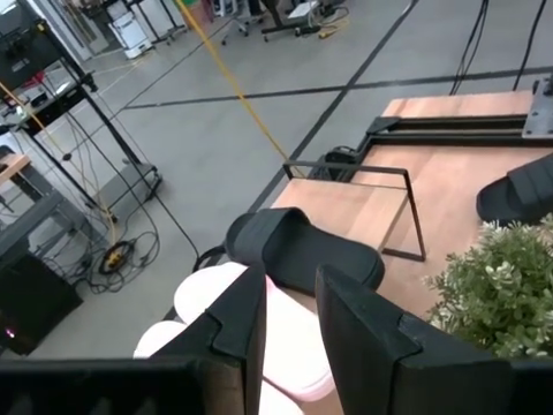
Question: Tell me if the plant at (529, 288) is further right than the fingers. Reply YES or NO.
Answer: YES.

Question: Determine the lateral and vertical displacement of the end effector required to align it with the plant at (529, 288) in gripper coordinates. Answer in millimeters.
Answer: right by 219 / down by 111

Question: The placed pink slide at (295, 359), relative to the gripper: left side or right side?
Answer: right

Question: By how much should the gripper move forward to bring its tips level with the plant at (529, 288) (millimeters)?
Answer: 172

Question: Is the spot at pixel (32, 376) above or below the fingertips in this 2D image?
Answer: Below.

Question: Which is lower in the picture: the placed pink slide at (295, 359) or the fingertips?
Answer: The placed pink slide at (295, 359).

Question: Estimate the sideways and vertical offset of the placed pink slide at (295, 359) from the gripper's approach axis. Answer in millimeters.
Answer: right by 29 / down by 201

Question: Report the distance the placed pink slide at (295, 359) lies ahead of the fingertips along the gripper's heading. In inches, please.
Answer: 7.6

